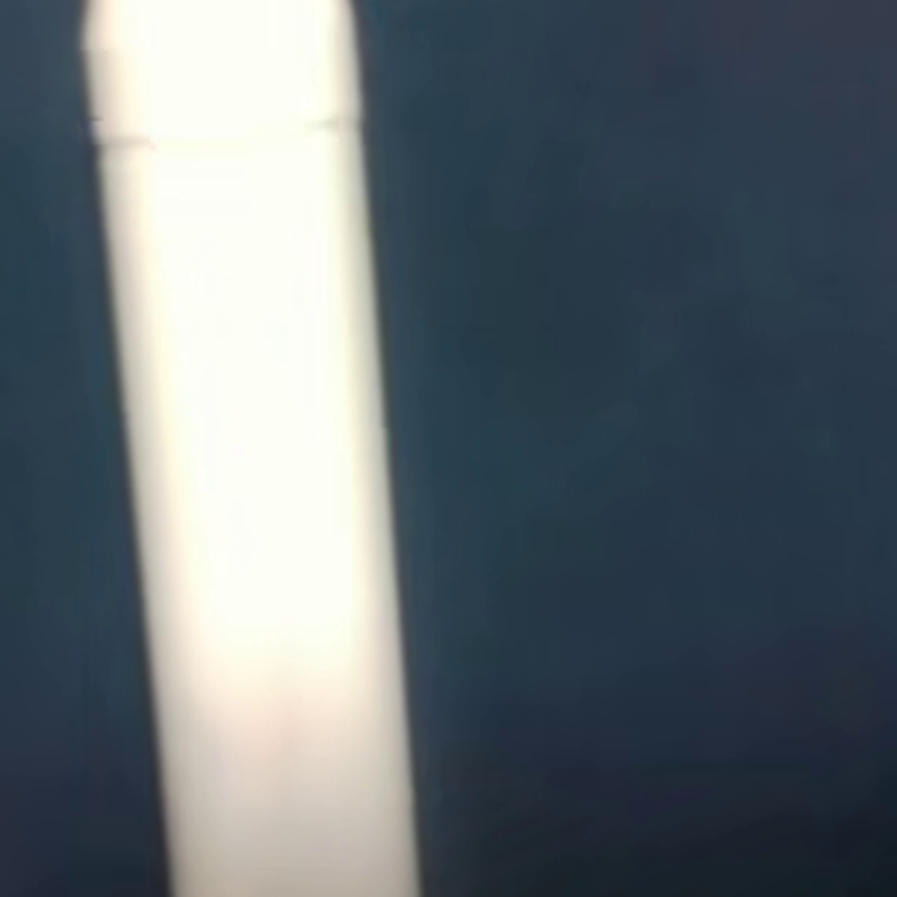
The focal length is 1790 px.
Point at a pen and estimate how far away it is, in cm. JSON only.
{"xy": [231, 411], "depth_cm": 11.4}
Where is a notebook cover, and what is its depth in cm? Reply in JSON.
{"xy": [747, 264], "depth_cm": 12.4}
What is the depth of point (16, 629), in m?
0.125
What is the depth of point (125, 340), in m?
0.117
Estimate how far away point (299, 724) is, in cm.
11.7
